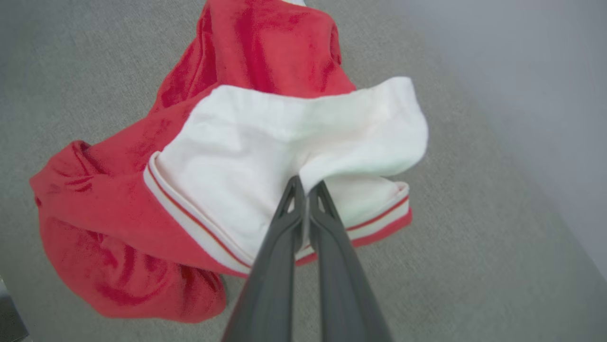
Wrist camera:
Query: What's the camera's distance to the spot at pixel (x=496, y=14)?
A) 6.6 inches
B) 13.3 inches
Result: B) 13.3 inches
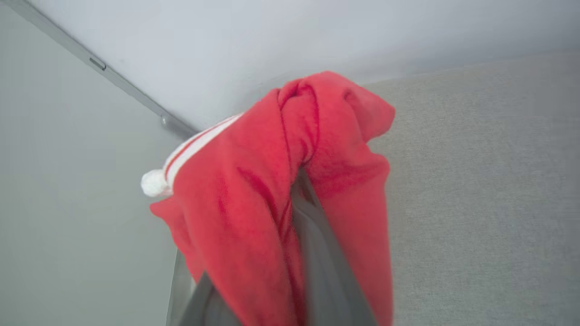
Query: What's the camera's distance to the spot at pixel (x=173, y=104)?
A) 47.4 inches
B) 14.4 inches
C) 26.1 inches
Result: C) 26.1 inches
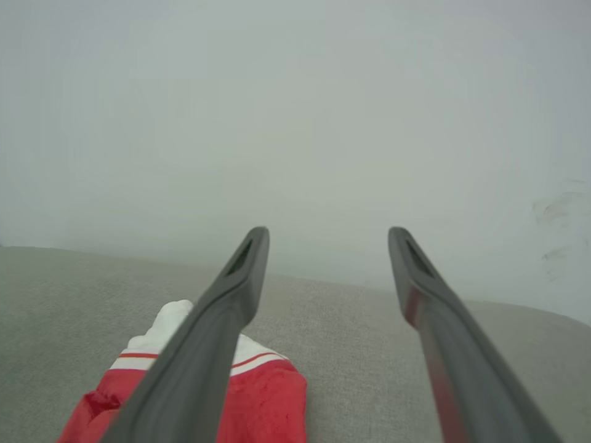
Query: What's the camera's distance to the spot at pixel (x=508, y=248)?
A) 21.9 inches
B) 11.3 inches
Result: A) 21.9 inches
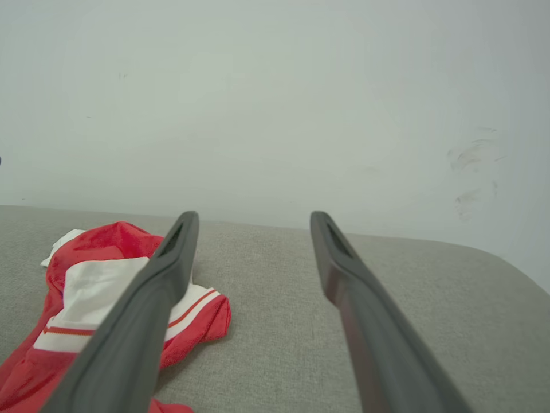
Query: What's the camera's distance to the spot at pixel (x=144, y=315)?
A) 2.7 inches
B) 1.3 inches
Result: A) 2.7 inches
